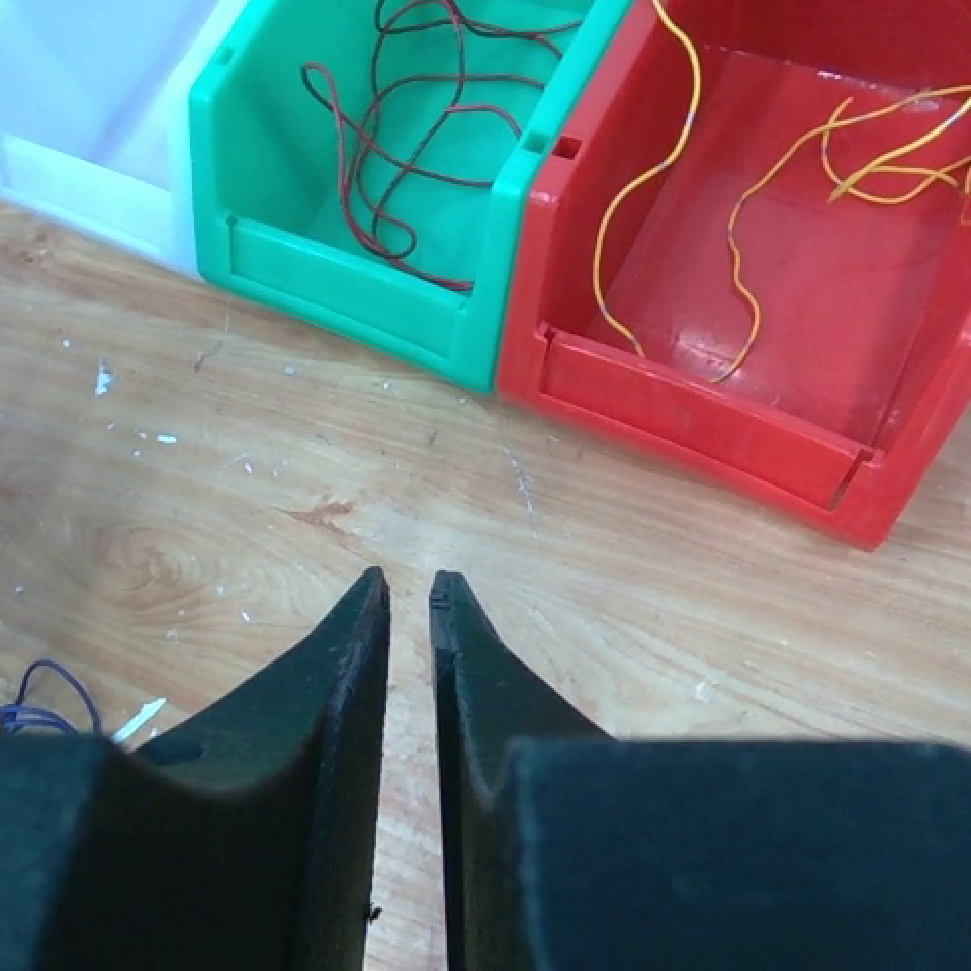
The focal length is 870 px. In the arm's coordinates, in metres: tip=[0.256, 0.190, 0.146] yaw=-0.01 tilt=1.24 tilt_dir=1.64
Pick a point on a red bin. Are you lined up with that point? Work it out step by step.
Red bin: at (889, 284)
Going straight down, the gripper lands at: (530, 692)
Gap right in the picture ~ 0.123 m
Gap up in the picture ~ 0.125 m
Picture right, in the arm's axes = (cos(yaw), sin(yaw)) = (cos(-0.01), sin(-0.01)) = (1.000, -0.010)
Picture up, in the arm's axes = (-sin(yaw), cos(yaw)) = (0.010, 1.000)
Move = gap right * picture right + gap up * picture up = 0.123 * (1.000, -0.010) + 0.125 * (0.010, 1.000) = (0.124, 0.124) m
New position = tip + move = (0.256, 0.190) + (0.124, 0.124) = (0.380, 0.314) m
Length of the move = sqrt(0.124**2 + 0.124**2) = 0.175 m
Lined up (within 0.02 m)? 0.175 >= 0.02, so no
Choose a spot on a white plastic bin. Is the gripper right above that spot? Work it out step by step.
White plastic bin: at (79, 71)
Going straight down, the gripper lands at: (530, 692)
Gap right in the picture ~ -0.178 m
Gap up in the picture ~ 0.255 m
Picture right, in the arm's axes = (cos(yaw), sin(yaw)) = (cos(-0.01), sin(-0.01)) = (1.000, -0.010)
Picture up, in the arm's axes = (-sin(yaw), cos(yaw)) = (0.010, 1.000)
Move = gap right * picture right + gap up * picture up = -0.178 * (1.000, -0.010) + 0.255 * (0.010, 1.000) = (-0.175, 0.257) m
New position = tip + move = (0.256, 0.190) + (-0.175, 0.257) = (0.081, 0.447) m
Length of the move = sqrt((-0.175)**2 + 0.257**2) = 0.311 m
Lined up (within 0.02 m)? 0.311 >= 0.02, so no
